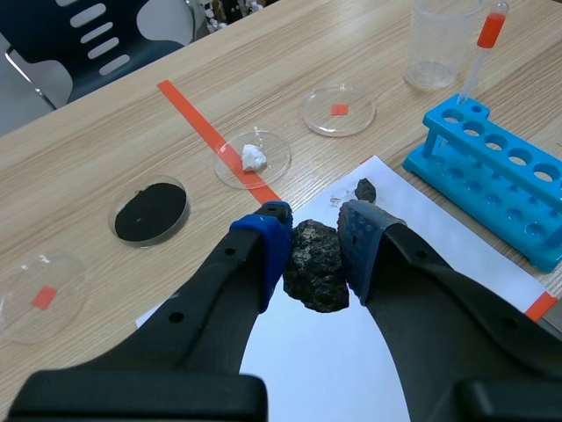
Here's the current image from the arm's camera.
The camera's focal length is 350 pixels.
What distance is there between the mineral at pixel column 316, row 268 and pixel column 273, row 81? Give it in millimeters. 415
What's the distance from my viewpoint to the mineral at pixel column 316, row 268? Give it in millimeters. 135
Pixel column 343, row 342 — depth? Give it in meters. 0.284
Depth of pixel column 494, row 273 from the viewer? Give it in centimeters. 29.9
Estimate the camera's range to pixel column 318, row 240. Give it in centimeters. 14.1
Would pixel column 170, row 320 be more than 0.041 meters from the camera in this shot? Yes
